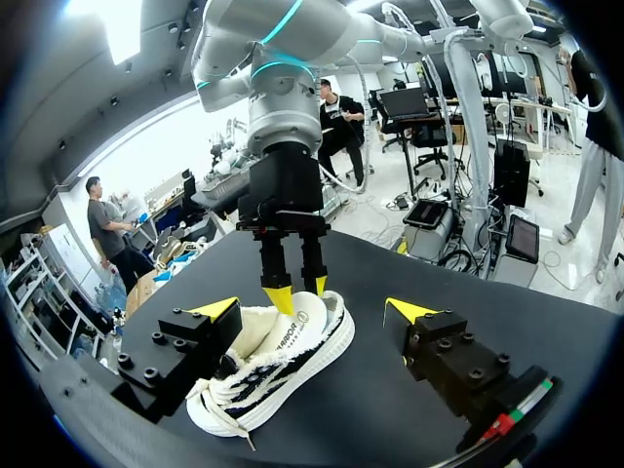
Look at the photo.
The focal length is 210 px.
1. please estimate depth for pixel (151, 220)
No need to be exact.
3127 mm
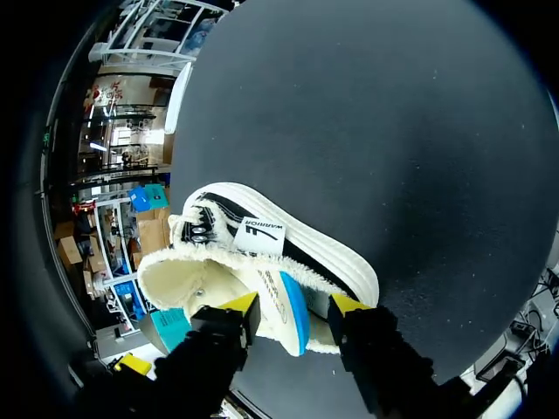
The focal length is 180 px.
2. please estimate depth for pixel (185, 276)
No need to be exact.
140 mm
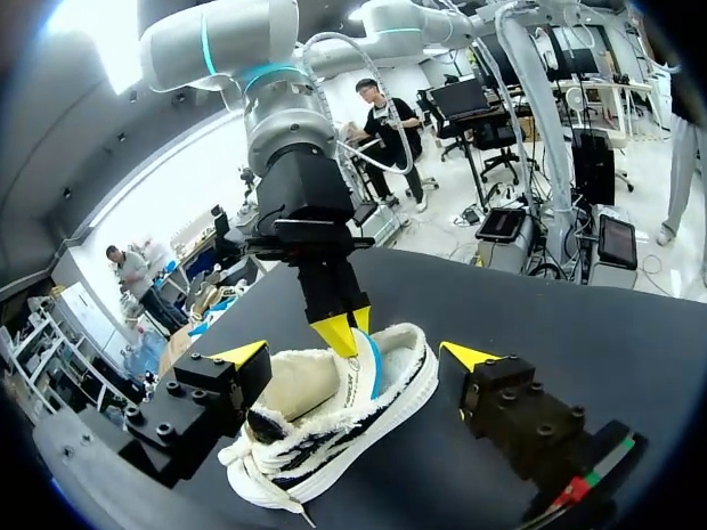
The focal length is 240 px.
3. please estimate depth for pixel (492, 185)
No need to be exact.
1921 mm
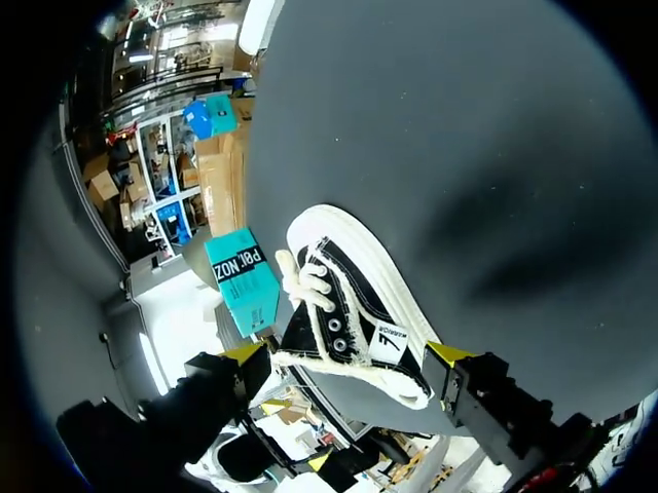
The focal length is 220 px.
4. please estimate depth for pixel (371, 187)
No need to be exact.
194 mm
